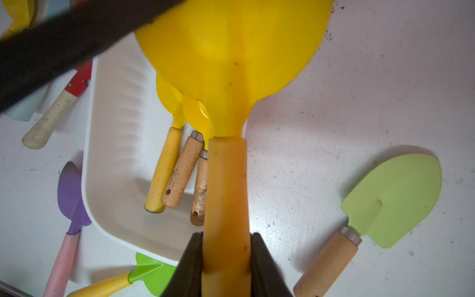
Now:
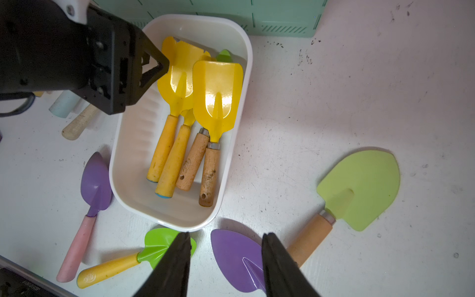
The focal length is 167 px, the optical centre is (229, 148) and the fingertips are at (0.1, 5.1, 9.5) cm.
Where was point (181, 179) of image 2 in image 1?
[167, 194]
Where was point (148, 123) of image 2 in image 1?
[130, 124]
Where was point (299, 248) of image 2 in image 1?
[320, 279]
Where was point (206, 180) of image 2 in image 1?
[199, 196]
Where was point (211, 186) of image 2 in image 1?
[204, 203]
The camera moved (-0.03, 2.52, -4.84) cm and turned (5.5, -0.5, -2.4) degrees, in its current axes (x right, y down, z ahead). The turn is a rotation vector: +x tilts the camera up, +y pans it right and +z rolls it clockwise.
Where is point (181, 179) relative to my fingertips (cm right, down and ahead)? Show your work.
Same point in image 1: (167, 194)
Lens distortion: small
Corrected for the turn = (167, 194) rotated by (-5.5, 0.5, 2.4) degrees = (164, 209)
Disparity in y = 209 − 179 = 30 px
Pixels from centre = 209 − 148 = 61 px
Depth = (focal length × move down − pixels from centre × move ahead) ÷ disparity = (167 × 2.52 − 61 × (-4.84)) ÷ 30 = (420.84 − (-295.24)) ÷ 30 = 716.08 ÷ 30 = 23.9 cm
Right of the camera ≈ -6.9 cm
Down from the camera ≈ 4.2 cm
From the fingertips = (right, down, depth) − fingertips = (-6.9, 4.2, 23.9) − (0.1, 5.1, 9.5) = (-7.0, -0.9, 14.4) cm
Would closing now pinch that exact spot? no
